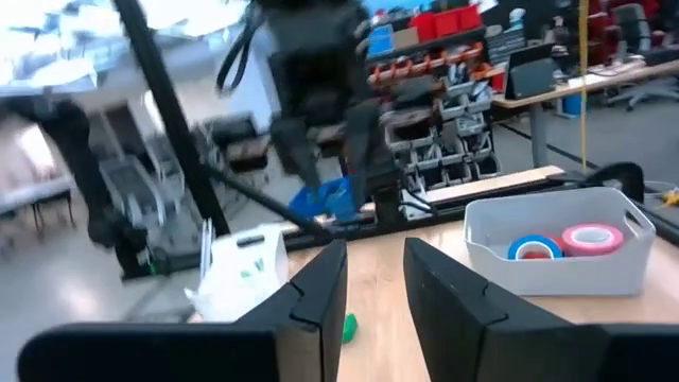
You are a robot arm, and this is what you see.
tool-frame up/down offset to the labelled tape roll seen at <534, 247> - 0.165 metres down
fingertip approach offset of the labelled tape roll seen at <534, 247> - 0.295 metres
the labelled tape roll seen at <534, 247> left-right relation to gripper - right
